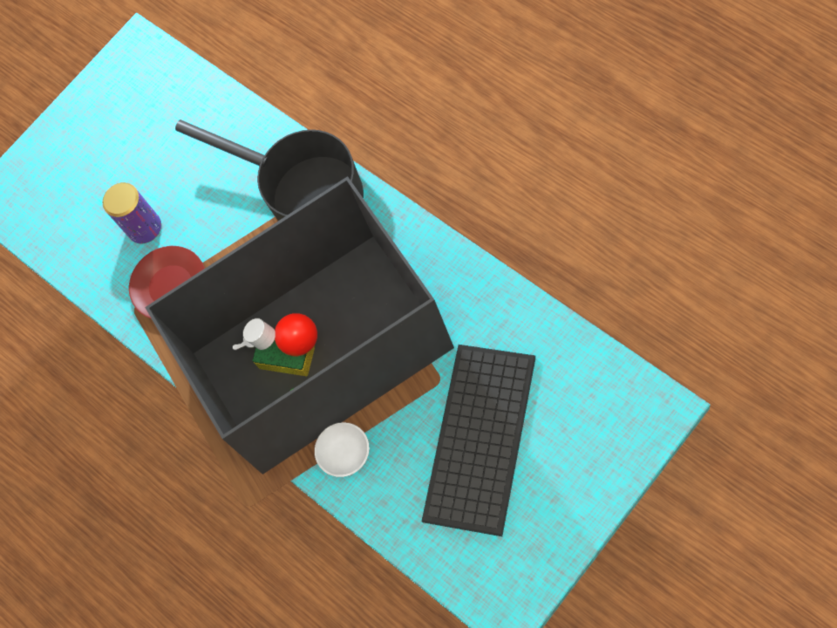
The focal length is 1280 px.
Is pixel (384, 539) more than 5 m from where the picture was taken? no
Is the cylinder seen at (259, 334) more than 3.9 m from where the picture was taken? no
Is pixel (516, 44) more than 7.1 m from where the picture was taken? no
Is the bowl seen at (342, 449) more than 0.9 m from where the picture was taken? yes
Is the can seen at (132, 213) more than 1 m from where the picture was taken? yes
